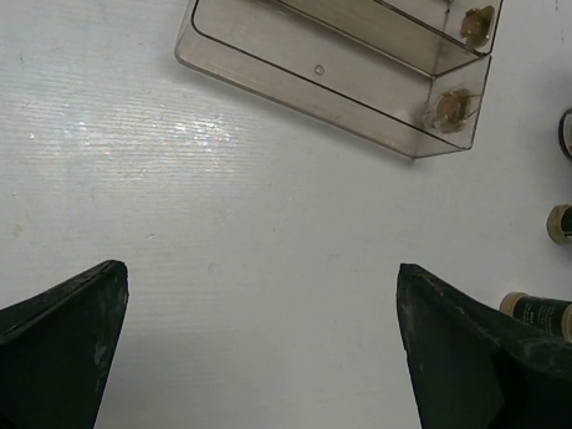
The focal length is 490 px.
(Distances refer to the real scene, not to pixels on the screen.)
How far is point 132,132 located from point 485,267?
0.339m

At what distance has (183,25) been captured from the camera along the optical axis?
0.359 m

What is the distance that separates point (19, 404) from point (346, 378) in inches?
13.56

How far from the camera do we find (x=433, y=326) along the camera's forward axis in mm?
114

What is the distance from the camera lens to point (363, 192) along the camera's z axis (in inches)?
16.34

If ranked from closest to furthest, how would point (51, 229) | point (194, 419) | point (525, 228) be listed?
point (51, 229) < point (194, 419) < point (525, 228)

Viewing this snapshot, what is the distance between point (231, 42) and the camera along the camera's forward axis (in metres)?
0.374

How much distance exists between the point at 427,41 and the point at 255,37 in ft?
0.535

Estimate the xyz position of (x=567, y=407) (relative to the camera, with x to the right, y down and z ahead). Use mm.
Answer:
(35, 24, 61)

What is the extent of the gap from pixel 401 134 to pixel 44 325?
377 millimetres

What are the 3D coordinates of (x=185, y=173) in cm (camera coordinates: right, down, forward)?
(-7.3, -3.0, 35.7)

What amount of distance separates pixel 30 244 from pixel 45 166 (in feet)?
0.173

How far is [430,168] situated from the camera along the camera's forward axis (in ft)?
1.455

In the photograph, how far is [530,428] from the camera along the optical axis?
7.1 centimetres

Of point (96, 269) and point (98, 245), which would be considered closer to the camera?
point (96, 269)

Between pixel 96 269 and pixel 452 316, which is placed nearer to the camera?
pixel 452 316

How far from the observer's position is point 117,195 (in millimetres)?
338

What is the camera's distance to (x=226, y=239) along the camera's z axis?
1.206 feet

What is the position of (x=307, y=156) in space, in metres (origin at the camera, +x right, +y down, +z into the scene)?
(0.017, -0.047, 0.396)

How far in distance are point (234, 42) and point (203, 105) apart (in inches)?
2.20

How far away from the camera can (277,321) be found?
38.1 centimetres

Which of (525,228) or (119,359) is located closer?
(119,359)

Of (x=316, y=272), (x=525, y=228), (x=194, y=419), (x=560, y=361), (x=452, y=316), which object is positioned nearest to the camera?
(x=560, y=361)
